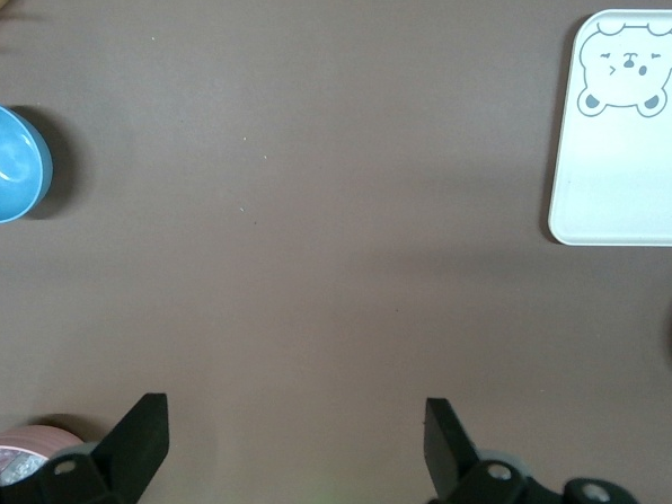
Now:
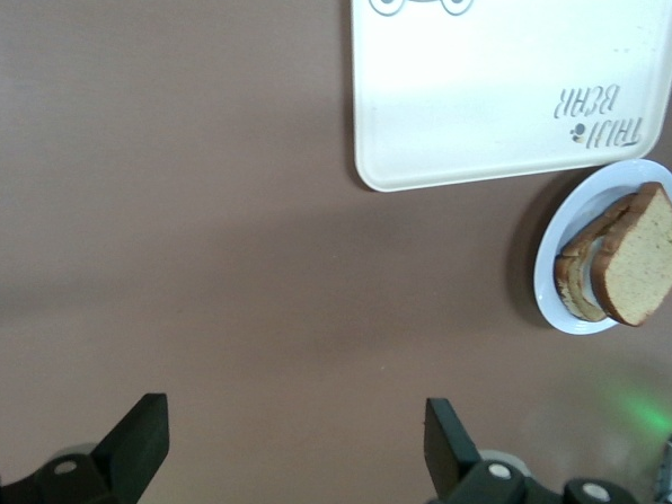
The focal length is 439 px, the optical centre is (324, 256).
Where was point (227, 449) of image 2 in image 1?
[405, 426]
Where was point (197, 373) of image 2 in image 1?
[399, 359]
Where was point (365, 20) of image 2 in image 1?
[572, 119]
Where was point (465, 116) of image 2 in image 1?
[646, 193]
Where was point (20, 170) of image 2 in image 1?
[326, 199]
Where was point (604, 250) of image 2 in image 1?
out of view
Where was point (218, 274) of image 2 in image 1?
[430, 287]
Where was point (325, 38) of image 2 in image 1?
[540, 130]
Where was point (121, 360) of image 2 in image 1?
[351, 337]
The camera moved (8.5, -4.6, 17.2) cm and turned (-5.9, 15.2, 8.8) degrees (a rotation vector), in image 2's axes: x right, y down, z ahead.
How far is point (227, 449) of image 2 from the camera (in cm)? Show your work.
Match in image 1: (405, 426)
Lens distortion: small
Corrected for the turn = (405, 426) rotated by (5.9, -15.2, -8.8) degrees = (308, 368)
Disparity in x = 308 - 227 = 81 px
Pixels from centre = 308 - 324 = -16 px
Depth = (focal length * move right - pixels from centre * move ahead) / disparity = (439 * 8.5 - (-16) * 17.2) / 81 = (3731.5 - (-275.2)) / 81 = 4006.7 / 81 = 49.5 cm
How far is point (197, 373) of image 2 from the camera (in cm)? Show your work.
Match in image 1: (399, 359)
Lens distortion: small
Corrected for the turn = (399, 359) rotated by (5.9, -15.2, -8.8) degrees = (293, 308)
Disparity in x = 293 - 197 = 96 px
Pixels from centre = 293 - 324 = -31 px
Depth = (focal length * move right - pixels from centre * move ahead) / disparity = (439 * 8.5 - (-31) * 17.2) / 96 = (3731.5 - (-533.2)) / 96 = 4264.7 / 96 = 44.4 cm
